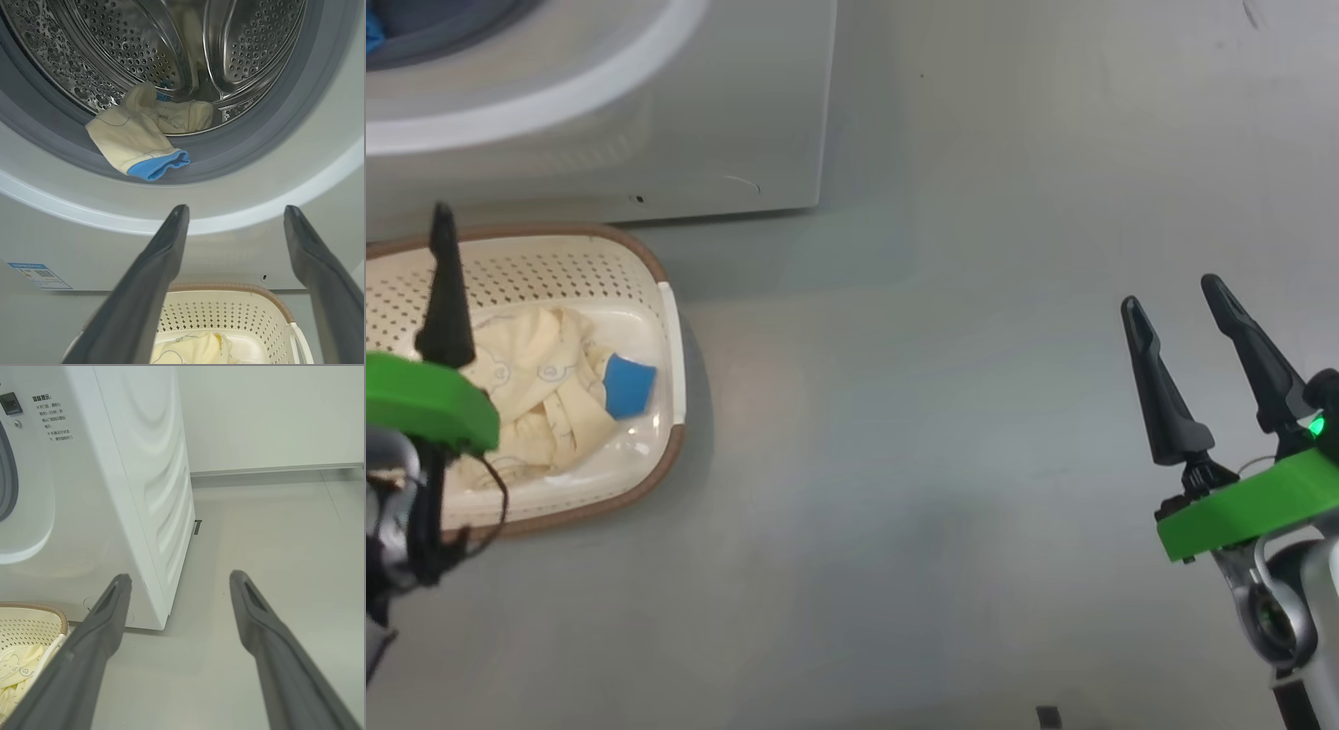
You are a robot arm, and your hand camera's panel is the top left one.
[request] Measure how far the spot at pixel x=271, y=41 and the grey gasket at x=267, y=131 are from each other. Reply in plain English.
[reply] About 35.8 cm apart.
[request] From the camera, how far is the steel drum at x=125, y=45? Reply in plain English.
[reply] 54.2 cm or so.
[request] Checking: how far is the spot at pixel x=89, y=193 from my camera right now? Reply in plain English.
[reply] It's 32.5 cm away.
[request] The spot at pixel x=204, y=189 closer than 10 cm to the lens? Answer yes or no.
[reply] no
